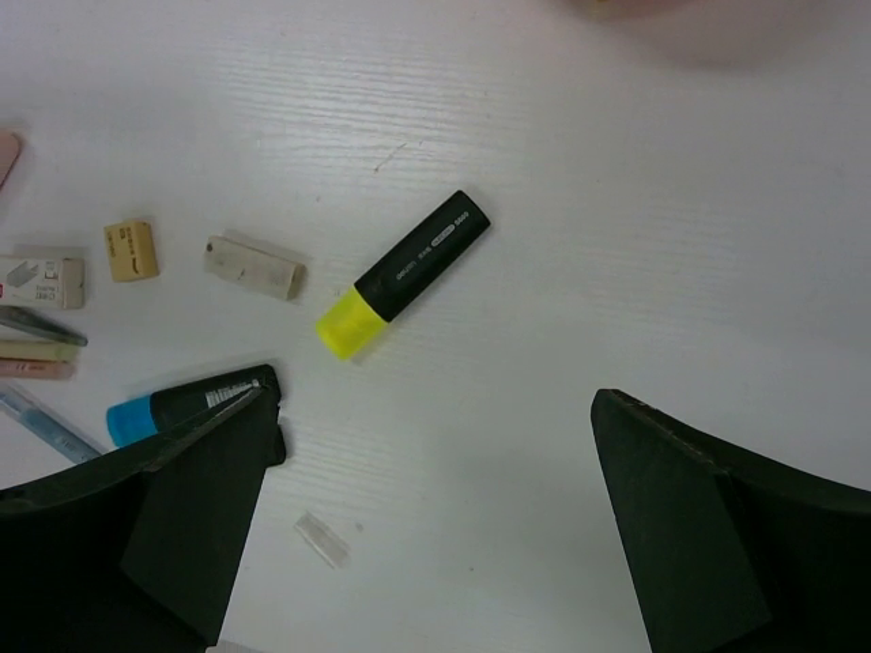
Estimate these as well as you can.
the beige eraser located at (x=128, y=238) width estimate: 2.5 centimeters
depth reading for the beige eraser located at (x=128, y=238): 30.0 centimeters
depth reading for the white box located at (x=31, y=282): 31.1 centimeters
